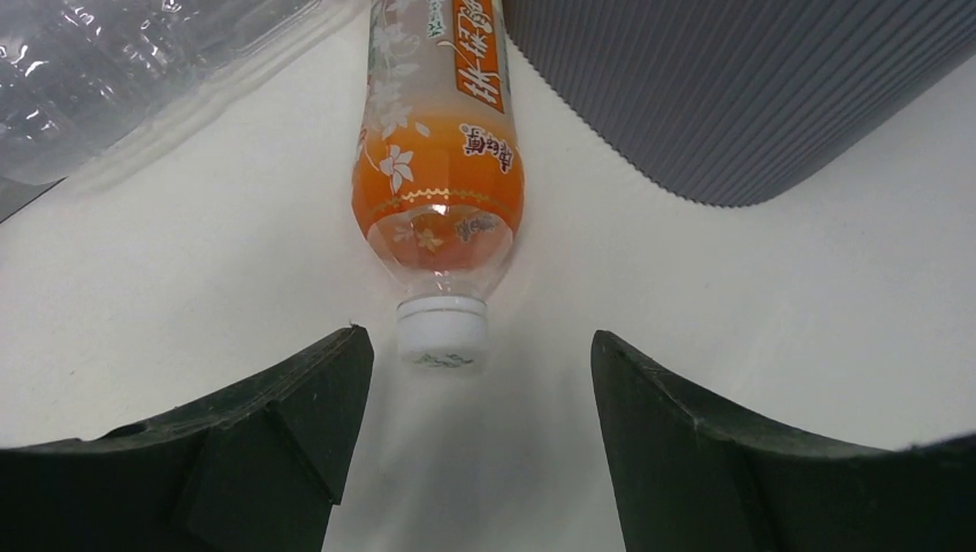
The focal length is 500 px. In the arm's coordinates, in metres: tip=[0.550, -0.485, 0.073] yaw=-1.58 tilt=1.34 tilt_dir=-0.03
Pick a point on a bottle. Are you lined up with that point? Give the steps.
Bottle: pixel (439, 181)
Going straight down, the gripper lands at: (476, 350)
Offset right in the image ~ -0.014 m
Offset up in the image ~ 0.048 m
Image right, in the arm's axes = (cos(yaw), sin(yaw)) = (cos(-1.58), sin(-1.58)) = (-0.009, -1.000)
Image up, in the arm's axes = (-sin(yaw), cos(yaw)) = (1.000, -0.009)
Move = offset right * image right + offset up * image up = -0.014 * (-0.009, -1.000) + 0.048 * (1.000, -0.009) = (0.048, 0.014) m
New position = tip + move = (0.550, -0.485) + (0.048, 0.014) = (0.598, -0.471) m
Length of the move = sqrt(0.048**2 + 0.014**2) = 0.050 m
Lined up (within 0.02 m)? 0.050 >= 0.02, so no
